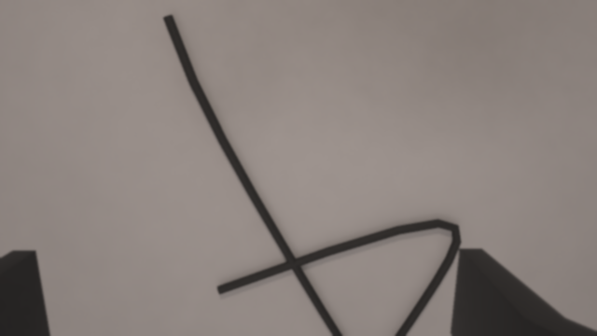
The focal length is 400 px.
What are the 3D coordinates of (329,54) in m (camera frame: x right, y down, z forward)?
(0.015, -0.053, 0.188)

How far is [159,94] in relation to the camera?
19.1 cm

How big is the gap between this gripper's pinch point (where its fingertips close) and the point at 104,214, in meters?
0.137

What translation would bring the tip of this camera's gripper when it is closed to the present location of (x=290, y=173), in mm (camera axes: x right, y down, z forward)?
(7, -27, 104)

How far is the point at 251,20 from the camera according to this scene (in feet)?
0.607

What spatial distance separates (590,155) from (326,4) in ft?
0.488

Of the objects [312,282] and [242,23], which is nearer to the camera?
[242,23]

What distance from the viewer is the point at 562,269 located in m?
0.210

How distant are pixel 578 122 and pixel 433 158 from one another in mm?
72

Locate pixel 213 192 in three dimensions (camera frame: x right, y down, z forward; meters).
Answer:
(-0.042, 0.012, 0.200)

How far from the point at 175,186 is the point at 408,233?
11.9cm

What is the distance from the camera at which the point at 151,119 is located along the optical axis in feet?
0.633

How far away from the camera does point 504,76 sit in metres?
0.191

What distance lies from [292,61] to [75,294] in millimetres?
163

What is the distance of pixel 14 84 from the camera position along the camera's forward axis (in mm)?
189

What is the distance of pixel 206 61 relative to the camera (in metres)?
0.188

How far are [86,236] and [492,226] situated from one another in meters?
0.206

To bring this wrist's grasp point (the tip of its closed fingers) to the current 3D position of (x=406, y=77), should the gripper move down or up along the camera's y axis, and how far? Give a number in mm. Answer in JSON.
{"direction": "up", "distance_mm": 72}

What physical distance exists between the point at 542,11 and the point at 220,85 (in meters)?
0.153

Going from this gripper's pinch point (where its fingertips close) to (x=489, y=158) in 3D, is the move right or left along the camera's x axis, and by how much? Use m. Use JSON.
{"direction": "right", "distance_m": 0.105}

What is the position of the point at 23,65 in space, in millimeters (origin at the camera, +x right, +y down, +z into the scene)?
(-128, -47, 188)

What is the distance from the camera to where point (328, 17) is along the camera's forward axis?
0.608 feet

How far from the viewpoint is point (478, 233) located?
0.676ft
